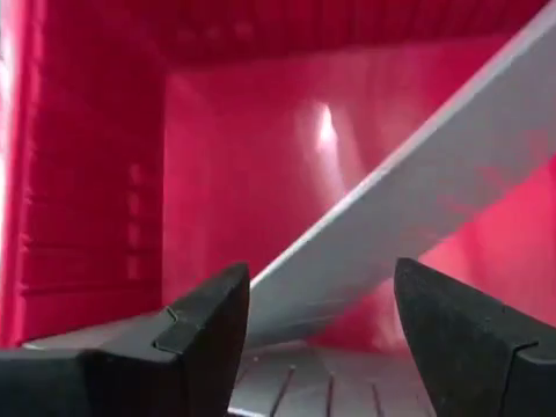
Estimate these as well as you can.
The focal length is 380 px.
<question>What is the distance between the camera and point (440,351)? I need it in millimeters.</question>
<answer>It's 78 millimeters away.</answer>
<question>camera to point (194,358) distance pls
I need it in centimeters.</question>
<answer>Roughly 6.1 centimeters from the viewpoint.</answer>
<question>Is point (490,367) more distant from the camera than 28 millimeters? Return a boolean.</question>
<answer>true</answer>
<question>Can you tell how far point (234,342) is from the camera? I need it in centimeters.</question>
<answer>Around 8.6 centimeters.</answer>
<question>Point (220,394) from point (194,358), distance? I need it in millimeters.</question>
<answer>My estimate is 22 millimeters.</answer>
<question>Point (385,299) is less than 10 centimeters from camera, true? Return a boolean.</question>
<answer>false</answer>
